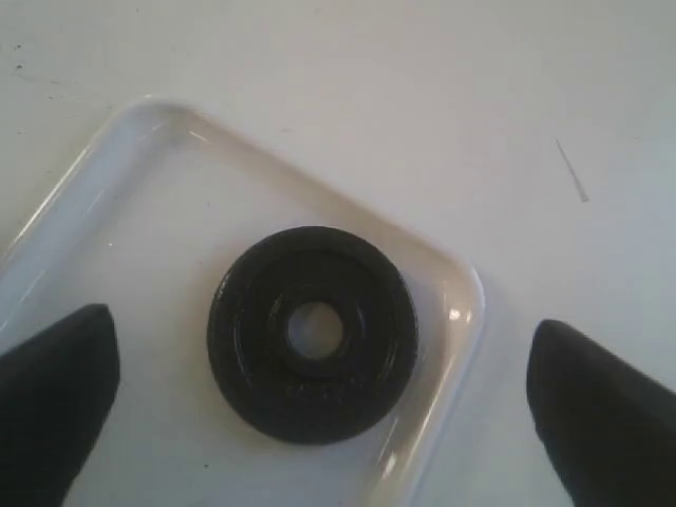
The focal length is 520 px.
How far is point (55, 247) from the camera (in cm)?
23.8
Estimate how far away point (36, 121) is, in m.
0.25
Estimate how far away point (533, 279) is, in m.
0.27
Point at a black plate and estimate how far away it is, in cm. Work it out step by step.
Location: (312, 333)
Opposite edges: (312, 226), (312, 443)
Size in the image = 443 - 226 = 217 px
Actual size ≈ 9.3 cm
Distance from the camera = focal length × actual size / size in the image = 520 × 9.3 / 217 = 22.3 cm
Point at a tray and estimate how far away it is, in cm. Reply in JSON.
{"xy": [160, 211], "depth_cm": 24.9}
